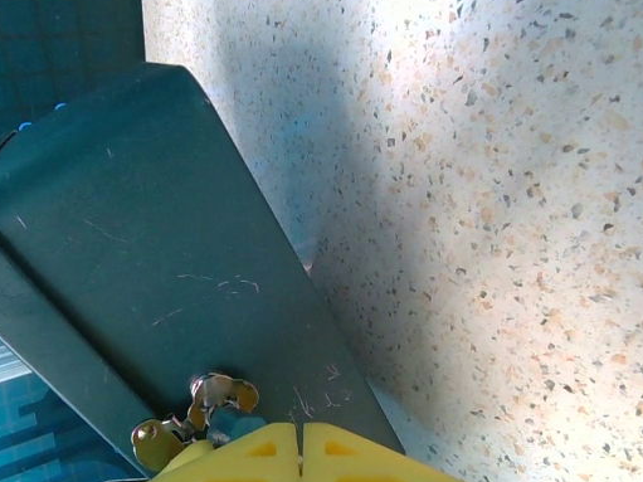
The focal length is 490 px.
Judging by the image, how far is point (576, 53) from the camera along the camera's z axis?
113mm

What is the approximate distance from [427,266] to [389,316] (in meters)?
0.038

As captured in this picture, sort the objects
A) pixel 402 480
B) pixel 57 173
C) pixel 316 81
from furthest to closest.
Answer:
pixel 316 81, pixel 57 173, pixel 402 480

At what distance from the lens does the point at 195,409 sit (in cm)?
13.8

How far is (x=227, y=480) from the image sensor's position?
0.226ft

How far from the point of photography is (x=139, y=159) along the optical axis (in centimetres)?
11.6

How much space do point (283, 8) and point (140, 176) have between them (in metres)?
0.140

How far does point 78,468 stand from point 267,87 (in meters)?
0.682

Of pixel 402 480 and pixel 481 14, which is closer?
pixel 402 480

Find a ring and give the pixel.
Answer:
(205, 402)

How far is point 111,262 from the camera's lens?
0.394 ft

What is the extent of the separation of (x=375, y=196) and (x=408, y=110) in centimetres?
3.9

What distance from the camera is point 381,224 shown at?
0.195 meters

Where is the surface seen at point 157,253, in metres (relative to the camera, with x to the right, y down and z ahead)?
(-0.042, 0.003, 0.125)

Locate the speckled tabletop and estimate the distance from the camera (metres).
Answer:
(520, 213), 0.136 metres

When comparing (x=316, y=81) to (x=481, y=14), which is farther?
(x=316, y=81)

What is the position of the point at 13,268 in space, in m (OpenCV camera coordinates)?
(-0.071, 0.006, 0.108)

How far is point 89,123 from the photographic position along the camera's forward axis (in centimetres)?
11.3

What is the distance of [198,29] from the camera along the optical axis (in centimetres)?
33.2
